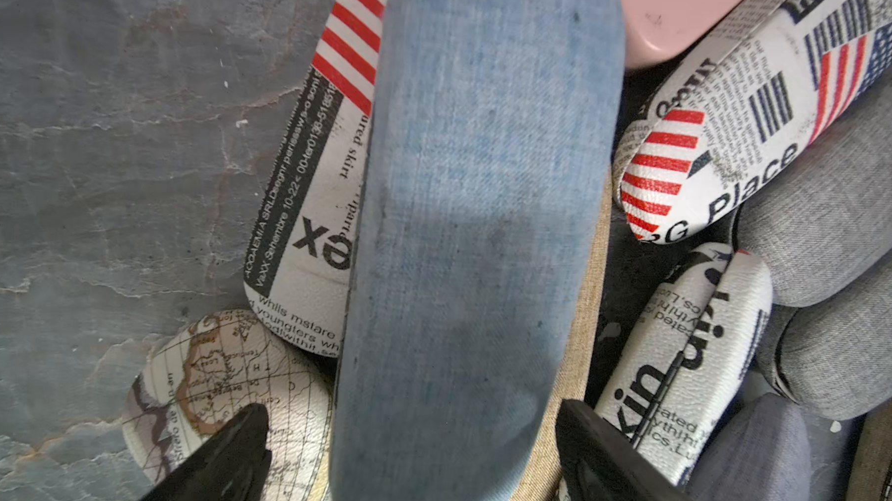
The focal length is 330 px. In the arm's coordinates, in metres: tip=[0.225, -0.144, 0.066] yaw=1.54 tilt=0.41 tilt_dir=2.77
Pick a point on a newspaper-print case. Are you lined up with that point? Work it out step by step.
Newspaper-print case: pixel (310, 213)
Going straight down, the gripper lands at: (414, 426)
Gap right in the picture: about -0.031 m
Gap up in the picture: about 0.057 m
Picture right, in the arm's axes = (cos(yaw), sin(yaw)) = (cos(1.54), sin(1.54)) = (0.031, 1.000)
Picture up, in the arm's axes = (-sin(yaw), cos(yaw)) = (-1.000, 0.031)
Move = gap right * picture right + gap up * picture up = -0.031 * (0.031, 1.000) + 0.057 * (-1.000, 0.031) = (-0.058, -0.029) m
Goal = tip + move = (0.225, -0.144) + (-0.058, -0.029) = (0.167, -0.173) m
Distance to move = sqrt((-0.058)^2 + (-0.029)^2) = 0.065 m
Lined up (within 0.02 m)? 0.065 >= 0.02, so no
